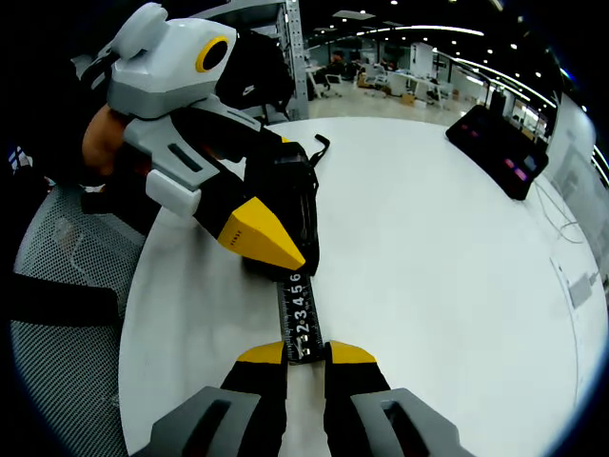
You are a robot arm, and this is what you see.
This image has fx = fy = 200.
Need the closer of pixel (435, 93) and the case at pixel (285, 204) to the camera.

case at pixel (285, 204)

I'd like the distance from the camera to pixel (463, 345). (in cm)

11

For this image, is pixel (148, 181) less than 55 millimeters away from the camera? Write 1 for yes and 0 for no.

0

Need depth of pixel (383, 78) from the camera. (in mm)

2689

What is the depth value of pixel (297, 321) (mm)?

128

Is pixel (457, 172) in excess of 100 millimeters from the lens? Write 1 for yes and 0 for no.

1

